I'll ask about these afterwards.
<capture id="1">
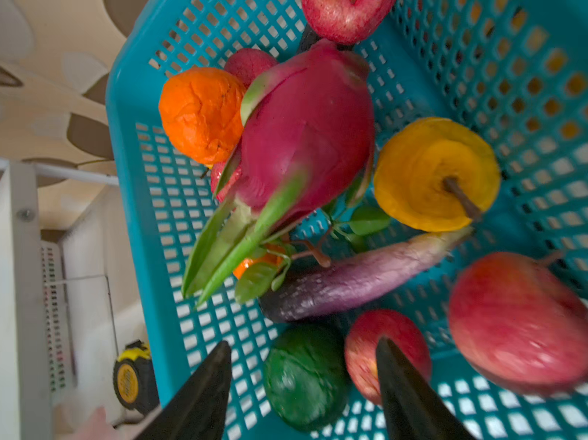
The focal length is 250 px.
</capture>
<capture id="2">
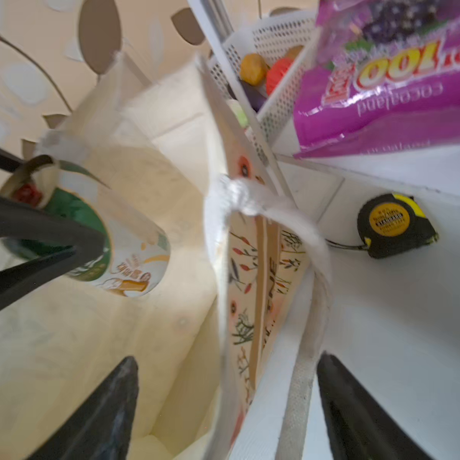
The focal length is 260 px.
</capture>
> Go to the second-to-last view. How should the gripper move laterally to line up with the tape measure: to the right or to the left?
left
